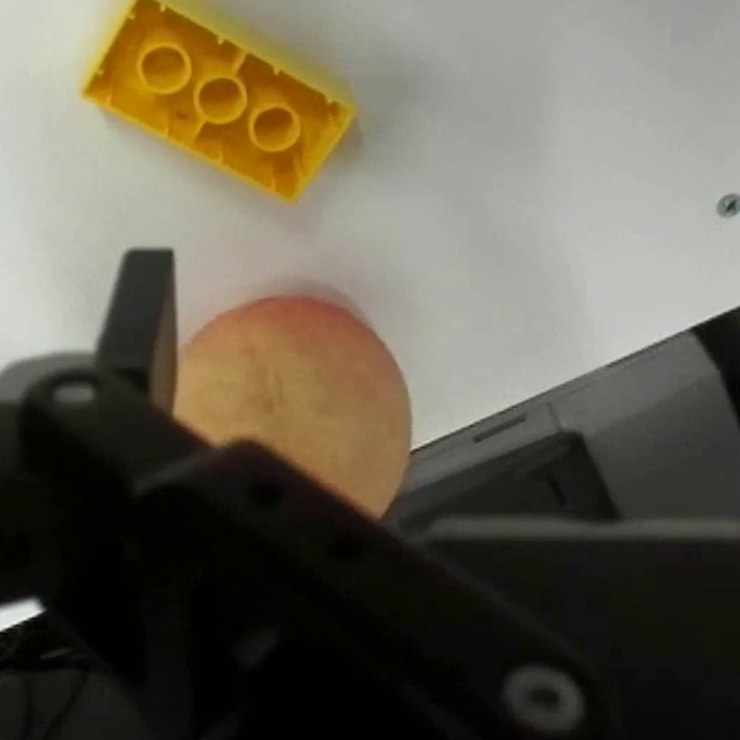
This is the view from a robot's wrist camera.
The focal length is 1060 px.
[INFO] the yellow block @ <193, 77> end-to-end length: 6.6 cm
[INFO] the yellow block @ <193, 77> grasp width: 3.6 cm
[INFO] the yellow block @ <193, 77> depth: 28.0 cm
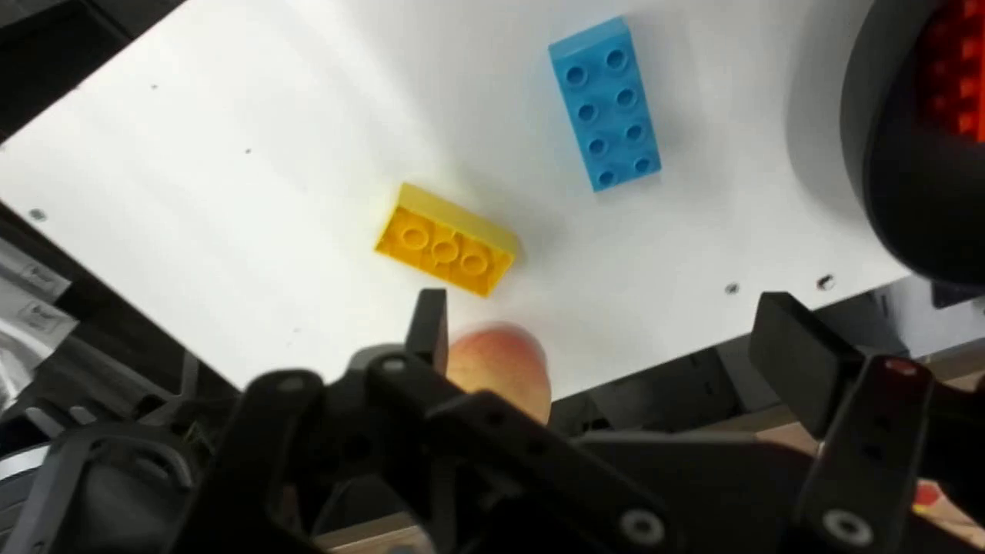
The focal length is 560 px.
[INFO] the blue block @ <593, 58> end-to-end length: 6.8 cm
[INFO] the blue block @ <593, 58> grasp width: 3.3 cm
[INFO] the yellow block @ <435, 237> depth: 28.8 cm
